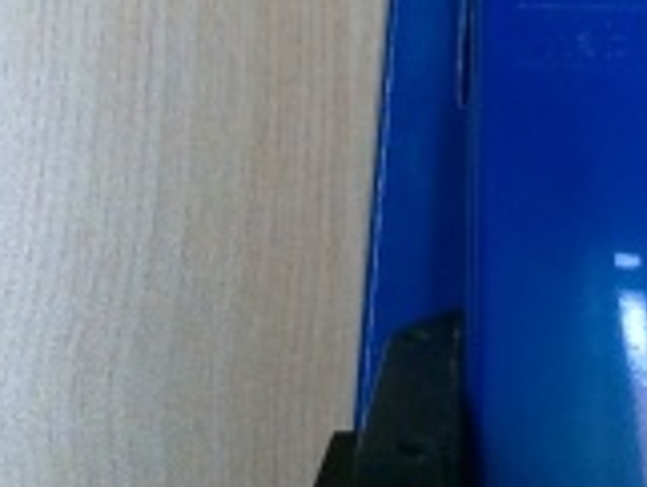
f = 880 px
From the camera, how far is pixel x=198, y=352?
A) 6.6 cm
B) 13.1 cm
C) 9.3 cm

B) 13.1 cm

From the camera, how far is pixel x=50, y=356?
A) 13.5 cm
B) 6.8 cm

A) 13.5 cm

From the camera, how far is pixel x=6, y=404?
A) 59.8 cm
B) 28.4 cm
C) 13.5 cm
D) 6.4 cm

C) 13.5 cm

From the camera, how far is pixel x=42, y=311?
A) 60.5 cm
B) 28.7 cm
C) 13.6 cm
D) 6.5 cm

C) 13.6 cm

From the camera, how far is pixel x=10, y=319?
A) 39.2 cm
B) 23.2 cm
C) 8.1 cm
D) 13.7 cm

D) 13.7 cm

From the camera, how far is pixel x=134, y=10?
A) 6.8 cm
B) 14.2 cm

B) 14.2 cm

